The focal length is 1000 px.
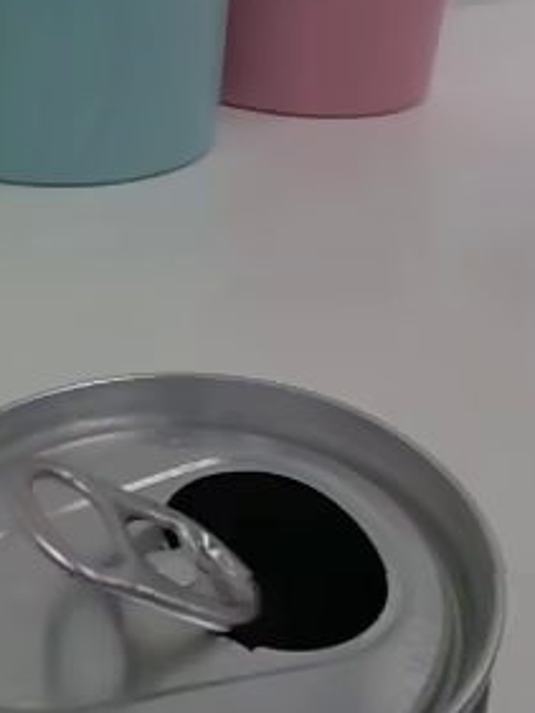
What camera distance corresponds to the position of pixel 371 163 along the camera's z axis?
1.543 ft

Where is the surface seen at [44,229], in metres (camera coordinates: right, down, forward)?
(-0.086, -0.048, 0.380)

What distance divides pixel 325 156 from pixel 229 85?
0.251ft

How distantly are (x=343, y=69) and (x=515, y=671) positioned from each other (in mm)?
370

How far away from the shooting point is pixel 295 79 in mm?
510

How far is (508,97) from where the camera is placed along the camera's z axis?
58.3cm

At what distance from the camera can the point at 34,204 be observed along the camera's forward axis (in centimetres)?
40.1

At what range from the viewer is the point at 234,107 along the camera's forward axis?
52.4 cm

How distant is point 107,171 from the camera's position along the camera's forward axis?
1.372 ft

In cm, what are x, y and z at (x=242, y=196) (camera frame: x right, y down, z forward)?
(-1.1, -6.6, 42.4)

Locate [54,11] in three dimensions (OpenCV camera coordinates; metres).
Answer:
(-0.081, -0.130, 0.380)

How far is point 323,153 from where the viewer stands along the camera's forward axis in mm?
479

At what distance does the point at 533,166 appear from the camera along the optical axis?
0.487 m

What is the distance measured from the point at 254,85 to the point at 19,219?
6.99 inches

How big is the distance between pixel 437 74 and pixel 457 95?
0.039m

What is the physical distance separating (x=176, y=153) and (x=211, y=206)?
0.129 feet

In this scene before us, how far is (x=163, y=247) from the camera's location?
1.228ft
